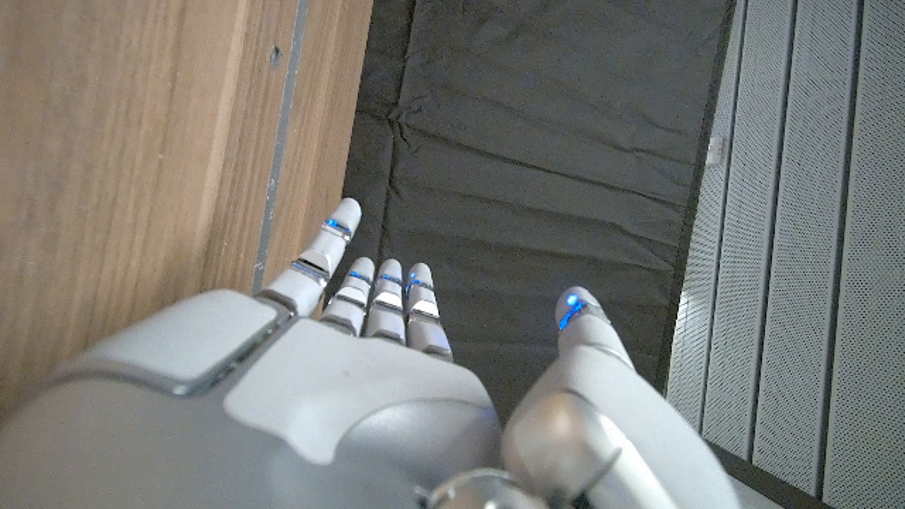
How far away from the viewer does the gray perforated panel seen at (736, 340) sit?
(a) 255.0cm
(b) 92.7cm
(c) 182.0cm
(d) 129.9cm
(d)
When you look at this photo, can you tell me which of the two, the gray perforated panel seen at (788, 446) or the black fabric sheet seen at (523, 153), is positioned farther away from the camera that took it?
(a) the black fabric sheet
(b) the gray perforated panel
(b)
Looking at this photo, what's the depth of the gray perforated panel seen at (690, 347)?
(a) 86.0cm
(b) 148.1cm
(b)
